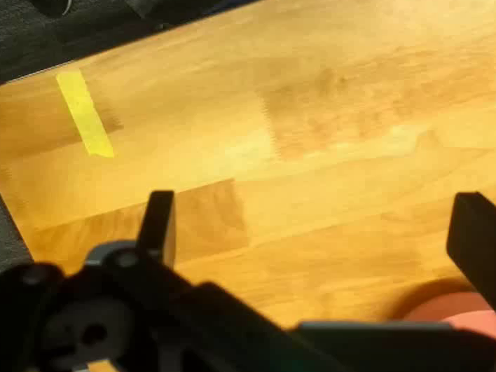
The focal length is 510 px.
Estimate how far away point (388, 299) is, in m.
0.532
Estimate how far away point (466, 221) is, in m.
0.150
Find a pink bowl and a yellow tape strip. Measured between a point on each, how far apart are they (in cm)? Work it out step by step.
Pink bowl: at (480, 320), depth: about 50.3 cm
Yellow tape strip: at (85, 113), depth: about 48.5 cm
Gap in the image plane: about 43.1 cm
Depth gap = 50.3 - 48.5 = 1.8 cm
Straight-line distance = sqrt(gap in the image plane^2 + depth gap^2) = sqrt(43.1^2 + 1.8^2) = 43.1 cm
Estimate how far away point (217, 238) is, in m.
0.519
